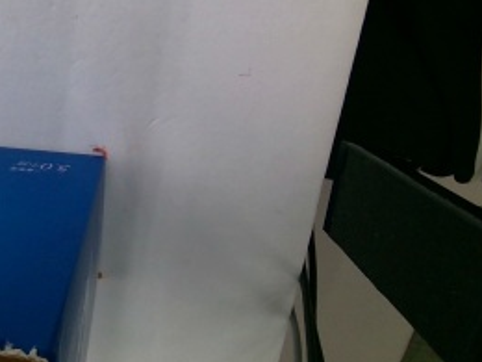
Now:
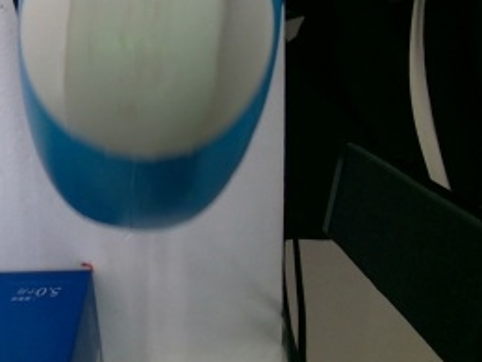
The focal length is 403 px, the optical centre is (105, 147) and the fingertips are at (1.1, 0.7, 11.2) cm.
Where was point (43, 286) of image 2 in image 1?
[48, 162]
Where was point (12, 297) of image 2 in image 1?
[10, 167]
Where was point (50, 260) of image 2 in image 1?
[58, 140]
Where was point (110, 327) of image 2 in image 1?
[113, 228]
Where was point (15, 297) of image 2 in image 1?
[15, 167]
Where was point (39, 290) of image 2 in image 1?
[44, 165]
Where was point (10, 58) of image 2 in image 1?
out of view
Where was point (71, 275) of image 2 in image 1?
[81, 157]
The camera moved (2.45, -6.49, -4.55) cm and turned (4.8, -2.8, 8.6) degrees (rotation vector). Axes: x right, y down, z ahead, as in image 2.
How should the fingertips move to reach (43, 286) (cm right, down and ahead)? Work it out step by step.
In image 1: (48, 162)
Lens distortion: small
With the camera's turn undone = (48, 162) rotated by (-4.8, 2.8, -8.6) degrees = (73, 203)
Shift in y = 203 - 286 = -83 px
Pixels from centre = 203 - 147 = 56 px
Depth = (focal length · move down - pixels from centre · move ahead) / shift = (403 · (-6.49) - 56 · (-4.55)) / (-83) = (-2615.47 - (-254.8)) / (-83) = -2360.67 / (-83) = 28.4 cm
Right of the camera = (x - centre x) · depth / focal length = (43 - 105) · 28.4 / 403 = -4.4 cm
Down from the camera = (y - centre y) · depth / focal length = (286 - 147) · 28.4 / 403 = 9.8 cm
From the fingertips = (right, down, depth) - fingertips = (-4.4, 9.8, 28.4) - (1.1, 0.7, 11.2) = (-5.5, 9.1, 17.2) cm
If I closed now, would that point be between the fingertips? no
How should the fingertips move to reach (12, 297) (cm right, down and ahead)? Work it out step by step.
In image 1: (10, 167)
Lens distortion: small
With the camera's turn undone = (10, 167) rotated by (-4.8, 2.8, -8.6) degrees = (36, 213)
Shift in y = 213 - 297 = -84 px
Pixels from centre = 213 - 147 = 66 px
Depth = (focal length · move down - pixels from centre · move ahead) / shift = (403 · (-6.49) - 66 · (-4.55)) / (-84) = (-2615.47 - (-300.3)) / (-84) = -2315.17 / (-84) = 27.6 cm
Right of the camera = (x - centre x) · depth / focal length = (12 - 105) · 27.6 / 403 = -6.4 cm
Down from the camera = (y - centre y) · depth / focal length = (297 - 147) · 27.6 / 403 = 10.3 cm
From the fingertips = (right, down, depth) - fingertips = (-6.4, 10.3, 27.6) - (1.1, 0.7, 11.2) = (-7.5, 9.6, 16.4) cm
If I closed now, would that point be between the fingertips? no
